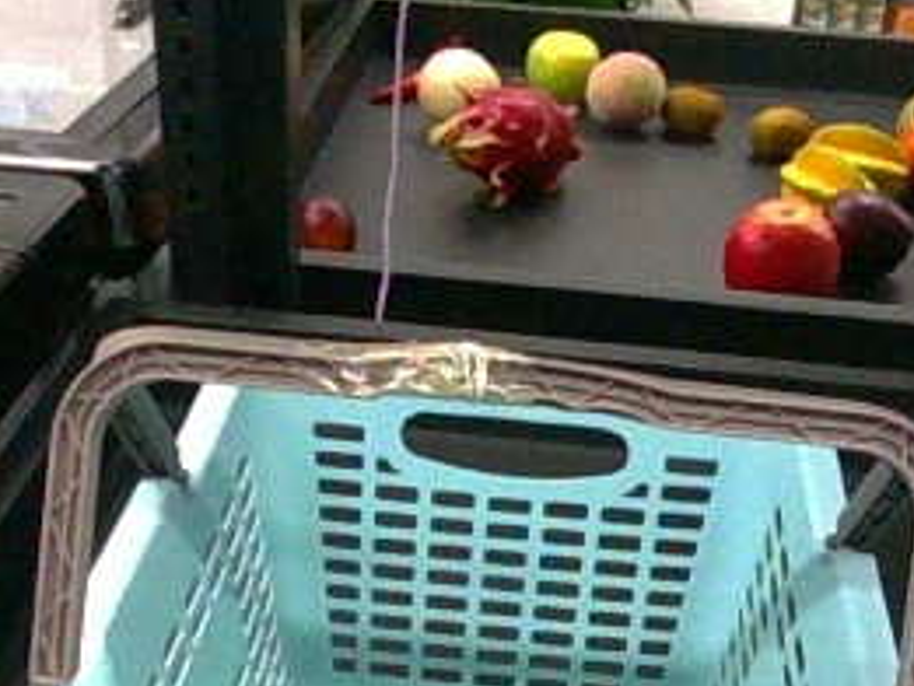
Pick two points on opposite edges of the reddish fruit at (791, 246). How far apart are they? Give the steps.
Physical span: about 9.4 cm
Endpoints: (726, 246), (838, 246)
Span in the image = 838 - 726 = 112 px
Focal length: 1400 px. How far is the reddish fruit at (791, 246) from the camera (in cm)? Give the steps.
Distance = focal length * physical span / span in the image = 1400 * 9.4 / 112 = 117.5 cm
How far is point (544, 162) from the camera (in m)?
1.333
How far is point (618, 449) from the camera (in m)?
0.721
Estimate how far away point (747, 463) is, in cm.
67.2
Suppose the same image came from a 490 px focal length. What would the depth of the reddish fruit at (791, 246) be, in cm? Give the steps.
Distance = focal length * physical span / span in the image = 490 * 9.4 / 112 = 41.1 cm
